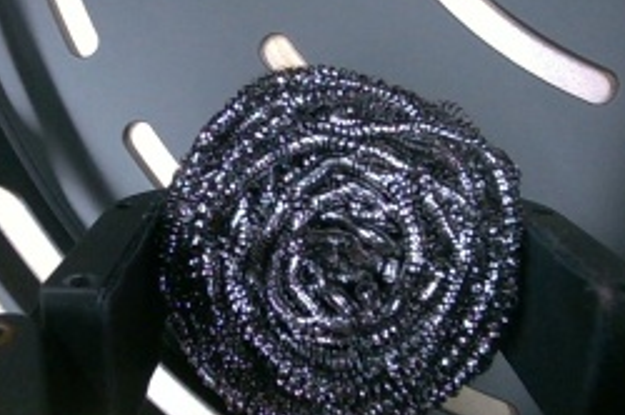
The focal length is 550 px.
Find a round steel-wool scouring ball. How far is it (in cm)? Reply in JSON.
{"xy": [343, 216], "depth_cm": 6.8}
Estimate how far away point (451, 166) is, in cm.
6.9
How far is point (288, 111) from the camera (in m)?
0.072
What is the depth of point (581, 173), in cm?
12.7
